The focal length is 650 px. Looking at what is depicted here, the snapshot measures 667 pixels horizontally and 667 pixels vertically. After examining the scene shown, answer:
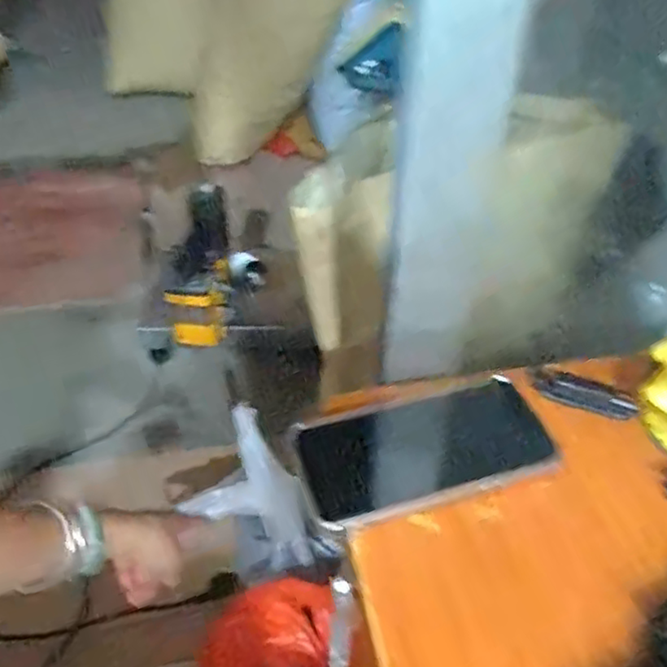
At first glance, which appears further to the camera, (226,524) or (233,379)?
(233,379)

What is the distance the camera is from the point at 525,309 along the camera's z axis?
0.92m

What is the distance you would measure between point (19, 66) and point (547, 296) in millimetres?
1929

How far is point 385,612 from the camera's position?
355 millimetres

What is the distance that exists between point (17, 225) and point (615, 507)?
5.844 ft

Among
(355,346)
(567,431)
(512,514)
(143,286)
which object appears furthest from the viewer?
(143,286)

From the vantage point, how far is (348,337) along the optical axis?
71.0cm

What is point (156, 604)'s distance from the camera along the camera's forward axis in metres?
0.93

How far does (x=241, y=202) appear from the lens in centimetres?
184.9

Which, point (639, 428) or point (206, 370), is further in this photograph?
point (206, 370)

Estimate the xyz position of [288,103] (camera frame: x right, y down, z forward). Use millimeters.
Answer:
(-157, -802, 2266)

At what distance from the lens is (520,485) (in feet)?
1.33

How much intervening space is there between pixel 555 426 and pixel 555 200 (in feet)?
1.52

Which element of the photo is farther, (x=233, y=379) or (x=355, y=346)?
(x=233, y=379)

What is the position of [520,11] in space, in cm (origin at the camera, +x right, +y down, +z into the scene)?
(10.0, -17.3, 34.8)

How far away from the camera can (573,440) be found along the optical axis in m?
0.43

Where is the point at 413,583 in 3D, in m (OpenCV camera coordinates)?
(0.045, 0.141, 0.366)

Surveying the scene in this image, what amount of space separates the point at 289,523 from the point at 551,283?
51.1 cm

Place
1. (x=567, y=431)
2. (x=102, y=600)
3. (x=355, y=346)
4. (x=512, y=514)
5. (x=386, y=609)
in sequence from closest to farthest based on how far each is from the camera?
1. (x=386, y=609)
2. (x=512, y=514)
3. (x=567, y=431)
4. (x=355, y=346)
5. (x=102, y=600)

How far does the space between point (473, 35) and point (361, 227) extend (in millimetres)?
302

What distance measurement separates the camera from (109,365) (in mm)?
1306

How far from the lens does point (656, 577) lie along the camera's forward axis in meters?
0.37

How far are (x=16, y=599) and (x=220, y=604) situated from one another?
0.30 meters
